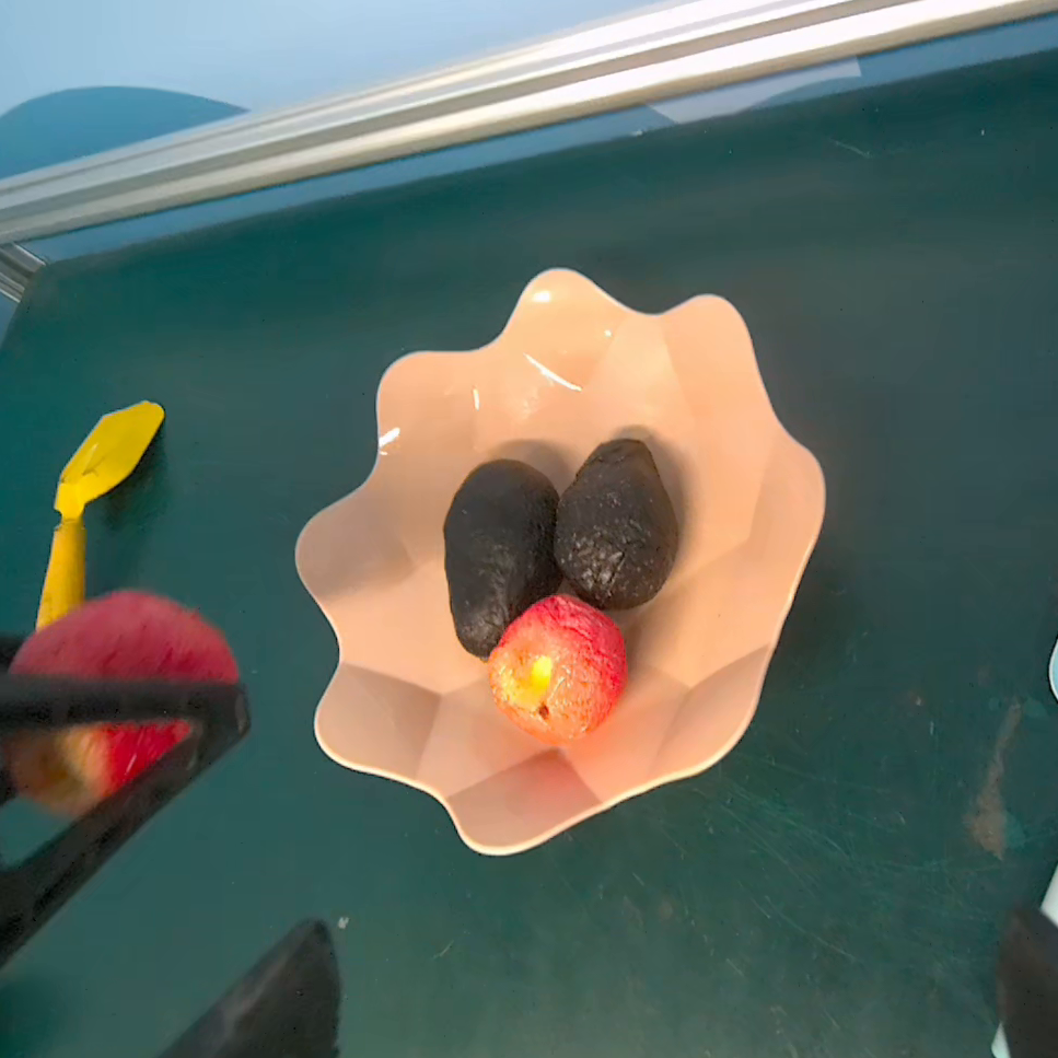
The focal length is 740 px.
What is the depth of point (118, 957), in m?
0.40
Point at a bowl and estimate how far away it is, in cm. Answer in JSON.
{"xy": [591, 370], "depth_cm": 37.5}
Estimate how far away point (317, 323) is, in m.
0.53
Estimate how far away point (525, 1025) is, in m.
0.32
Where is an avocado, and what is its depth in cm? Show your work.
Pixel: (619, 534)
Endpoints: (617, 440), (617, 608)
Apparent size = 608 - 440 = 168 px
Actual size ≈ 8.0 cm
Depth = focal length * actual size / apparent size = 740 * 8.0 / 168 = 35.2 cm
